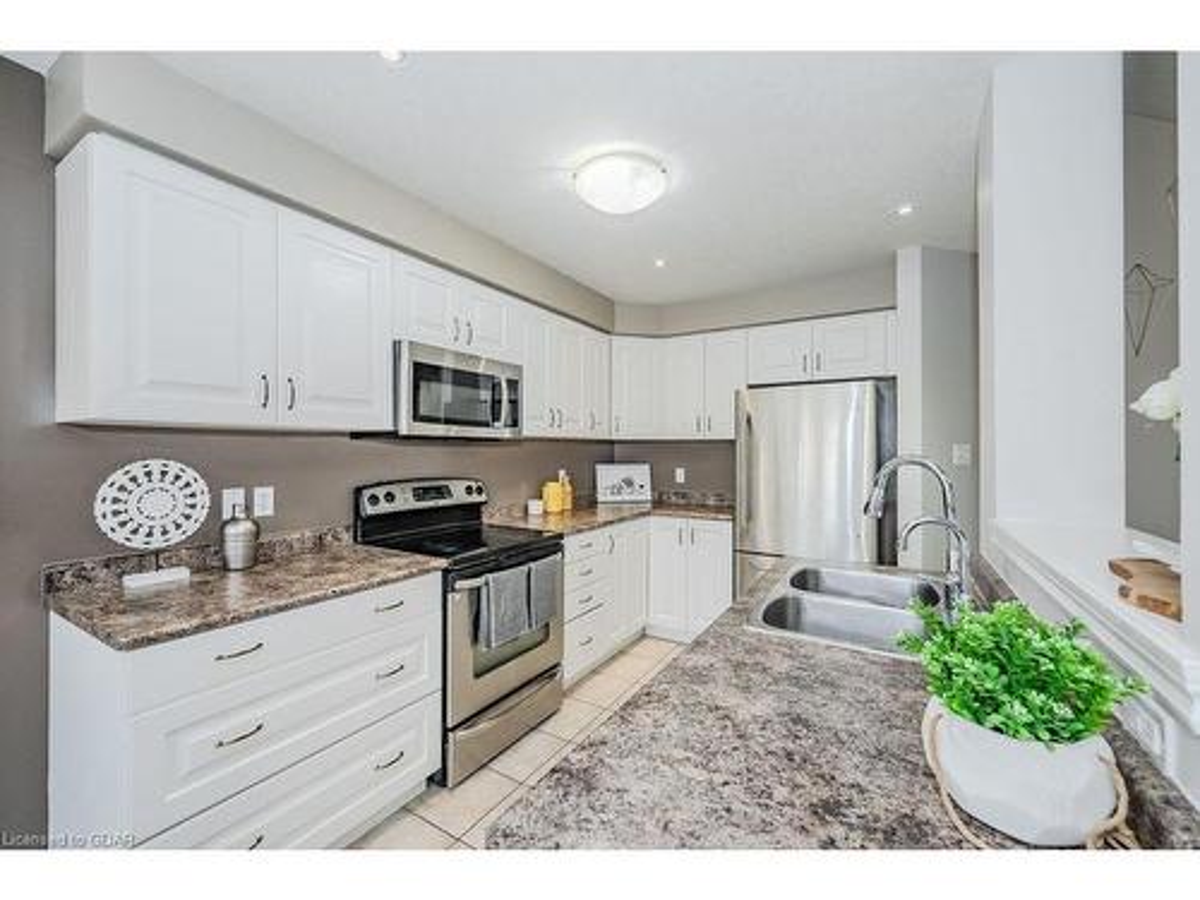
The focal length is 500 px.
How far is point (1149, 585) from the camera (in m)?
0.761
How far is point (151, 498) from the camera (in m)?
1.642
